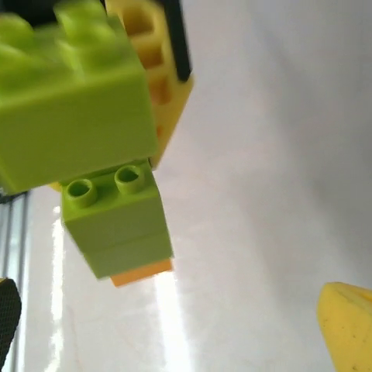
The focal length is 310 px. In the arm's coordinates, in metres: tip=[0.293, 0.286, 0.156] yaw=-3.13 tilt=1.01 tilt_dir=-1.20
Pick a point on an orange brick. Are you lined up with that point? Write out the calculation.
Orange brick: at (141, 272)
Where the gripper would land if lowered straight down: (268, 316)
Offset right in the picture ≈ -0.027 m
Offset up in the picture ≈ 0.013 m
Picture right, in the arm's axes = (cos(yaw), sin(yaw)) = (cos(-3.13), sin(-3.13)) = (-1.000, -0.012)
Picture up, in the arm's axes = (-sin(yaw), cos(yaw)) = (0.012, -1.000)
Move = offset right × picture right + offset up × picture up = -0.027 × (-1.000, -0.012) + 0.013 × (0.012, -1.000) = (0.027, -0.013) m
Goal = tip + move = (0.293, 0.286) + (0.027, -0.013) = (0.320, 0.273) m
Distance to move = √(0.027² + (-0.013)²) = 0.030 m
Lined up (within 0.02 m)? 0.030 ≥ 0.02, so no
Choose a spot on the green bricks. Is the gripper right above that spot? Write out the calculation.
Green bricks: at (114, 224)
Where the gripper would land if lowered straight down: (268, 316)
Offset right in the picture ≈ -0.014 m
Offset up in the picture ≈ 0.022 m
Picture right, in the arm's axes = (cos(yaw), sin(yaw)) = (cos(-3.13), sin(-3.13)) = (-1.000, -0.012)
Picture up, in the arm's axes = (-sin(yaw), cos(yaw)) = (0.012, -1.000)
Move = offset right × picture right + offset up × picture up = -0.014 × (-1.000, -0.012) + 0.022 × (0.012, -1.000) = (0.014, -0.022) m
Goal = tip + move = (0.293, 0.286) + (0.014, -0.022) = (0.307, 0.264) m
Distance to move = √(0.014² + (-0.022)²) = 0.026 m
Lined up (within 0.02 m)? 0.026 ≥ 0.02, so no
